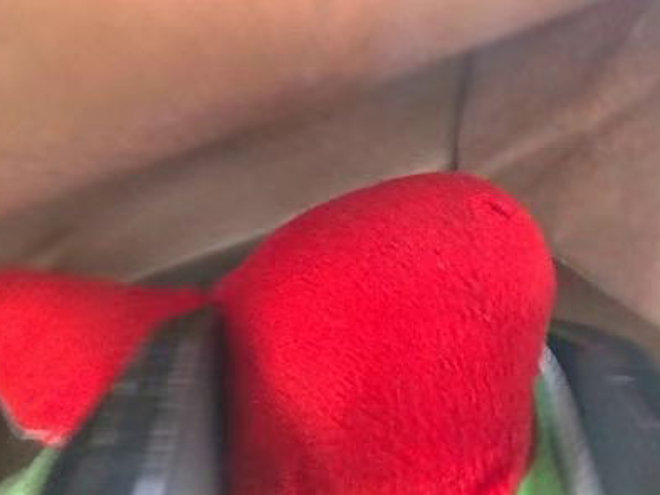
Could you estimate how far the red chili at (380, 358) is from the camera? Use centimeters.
8.2 cm

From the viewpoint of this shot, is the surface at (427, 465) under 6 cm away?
No

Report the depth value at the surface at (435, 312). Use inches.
3.3 in

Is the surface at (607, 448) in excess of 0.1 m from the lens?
No

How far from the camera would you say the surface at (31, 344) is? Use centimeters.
11.3 cm

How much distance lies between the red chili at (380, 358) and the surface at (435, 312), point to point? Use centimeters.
0.9 cm

